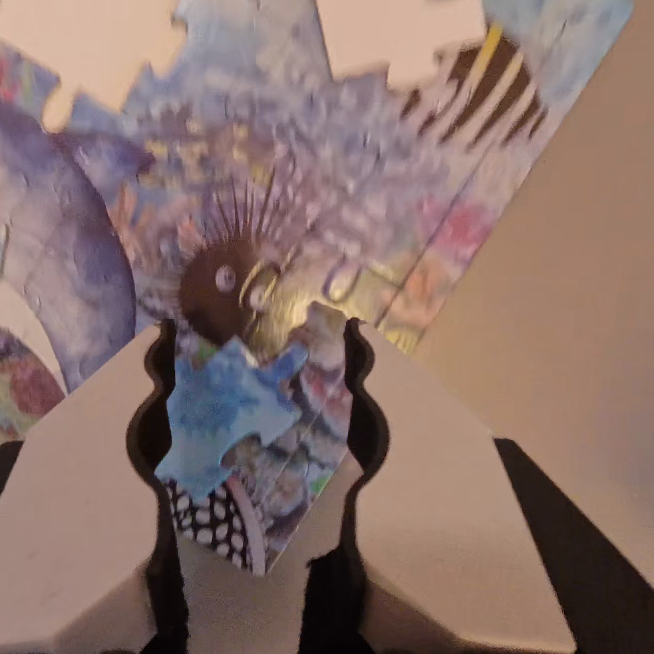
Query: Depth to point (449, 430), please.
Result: 9.6 centimeters
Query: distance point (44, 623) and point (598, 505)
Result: 18.4 centimeters
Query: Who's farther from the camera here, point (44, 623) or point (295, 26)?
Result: point (295, 26)
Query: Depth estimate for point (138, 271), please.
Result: 16.7 centimeters
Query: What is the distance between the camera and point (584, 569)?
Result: 7.3 centimeters
